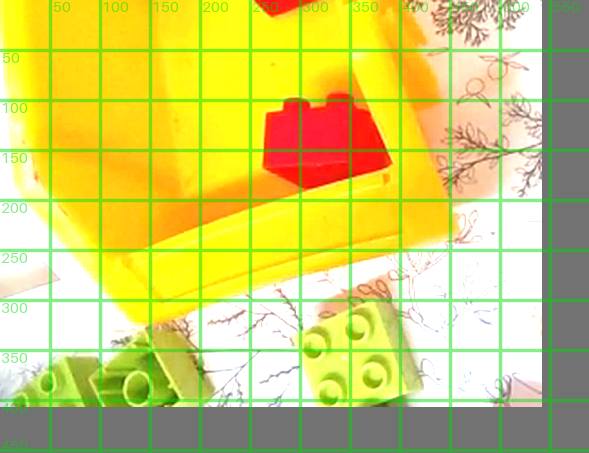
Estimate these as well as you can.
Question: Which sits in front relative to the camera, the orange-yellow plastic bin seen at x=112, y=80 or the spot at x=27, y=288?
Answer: The nearer one is the orange-yellow plastic bin seen at x=112, y=80.

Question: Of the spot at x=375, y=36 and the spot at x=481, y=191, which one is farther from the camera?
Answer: It's the spot at x=481, y=191.

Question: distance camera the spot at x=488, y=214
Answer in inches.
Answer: Approximately 9.1 inches.

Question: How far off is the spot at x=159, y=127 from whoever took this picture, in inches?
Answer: It's 11.3 inches away.

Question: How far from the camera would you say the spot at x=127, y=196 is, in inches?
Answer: That's 10.0 inches.

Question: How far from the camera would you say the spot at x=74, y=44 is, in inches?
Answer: Around 10.1 inches.

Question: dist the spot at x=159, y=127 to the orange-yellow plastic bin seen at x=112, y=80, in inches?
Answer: Best guess: 1.1 inches.

